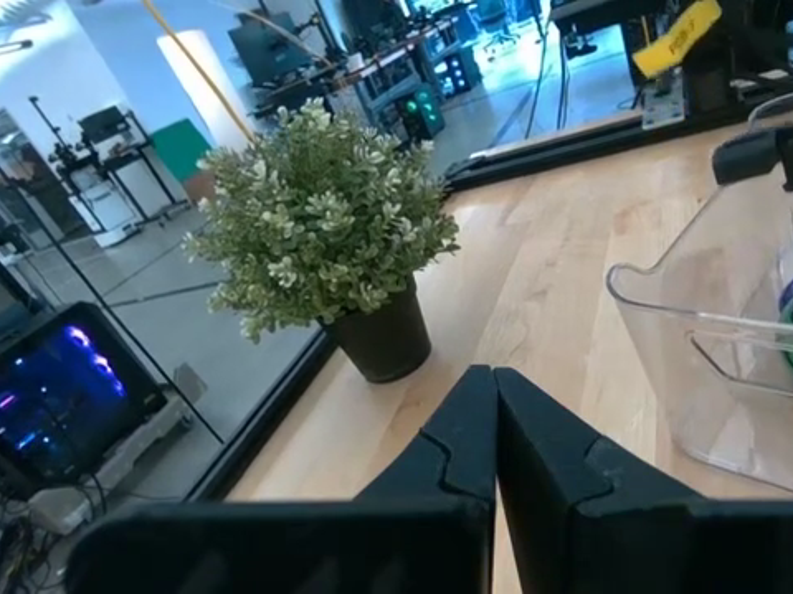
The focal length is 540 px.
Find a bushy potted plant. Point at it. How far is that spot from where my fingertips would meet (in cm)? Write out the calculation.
Where the fingertips would meet: pixel (498, 395), depth ≈ 11.0 cm
Bushy potted plant: pixel (321, 233), depth ≈ 33.8 cm
Ahead = object depth − fingertip depth = 33.8 − 11.0 = 22.8 cm
Right of the fingertips ≈ -9.1 cm
Down from the fingertips ≈ -6.2 cm
Straight-line distance = √(ahead² + right² + down²) = √(22.8² + (-9.1)² + (-6.2)²) = 25.3 cm
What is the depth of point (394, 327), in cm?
42.0
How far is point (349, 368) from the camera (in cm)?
49.6
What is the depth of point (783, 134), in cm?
27.6
